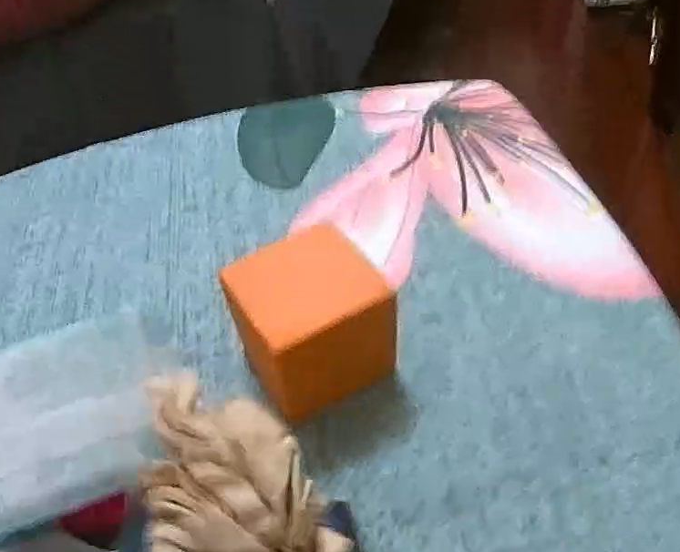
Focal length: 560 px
Seen from the camera, the spot at (5, 85) lies further off than the spot at (520, 418) by about 11.7 inches.
In the real scene, the spot at (327, 107) and the spot at (345, 31) are separated by 26.5 inches, point to point.
The distance between the lens and the spot at (88, 76) is 17.1 inches.
